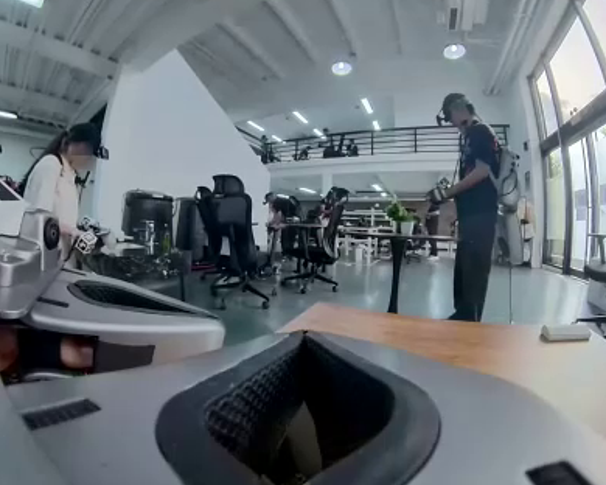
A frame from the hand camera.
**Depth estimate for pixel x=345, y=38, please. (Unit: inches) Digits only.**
184.0

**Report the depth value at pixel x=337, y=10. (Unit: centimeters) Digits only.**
369.4

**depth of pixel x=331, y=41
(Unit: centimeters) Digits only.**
485.8

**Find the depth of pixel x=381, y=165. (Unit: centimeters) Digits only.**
590.3

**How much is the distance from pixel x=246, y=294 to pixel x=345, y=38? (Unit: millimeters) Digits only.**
6408

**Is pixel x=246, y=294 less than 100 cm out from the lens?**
no

